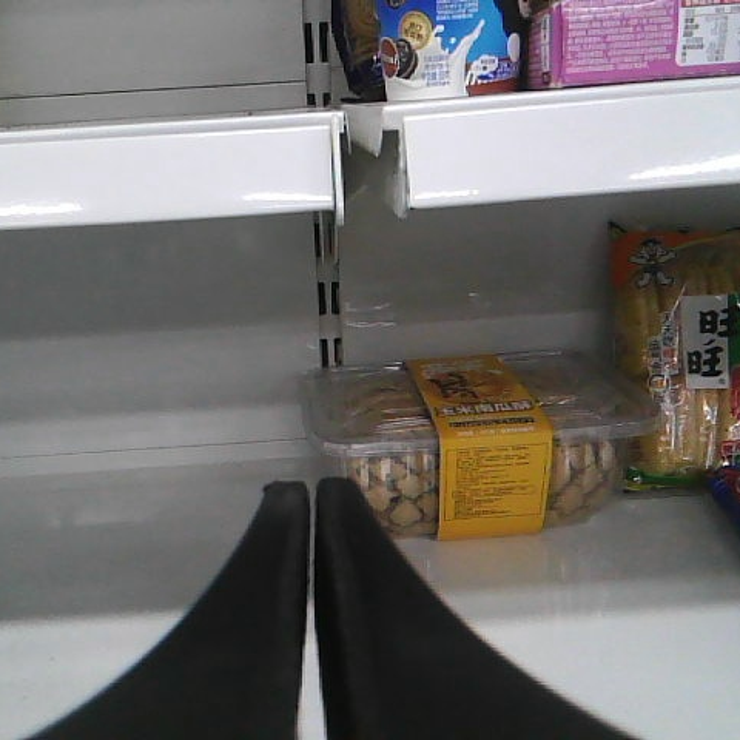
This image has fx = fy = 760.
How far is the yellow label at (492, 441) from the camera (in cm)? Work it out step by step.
Actual size ≈ 7.2 cm
Edges: (441, 451), (552, 431)
Size in the image = sqrt((552 - 441)^2 + (451 - 431)^2) = 113 px
Distance = focal length * actual size / size in the image = 760 * 7.2 / 113 = 48.4 cm
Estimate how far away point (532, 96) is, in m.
0.233
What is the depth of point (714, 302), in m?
0.571
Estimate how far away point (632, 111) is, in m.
0.230
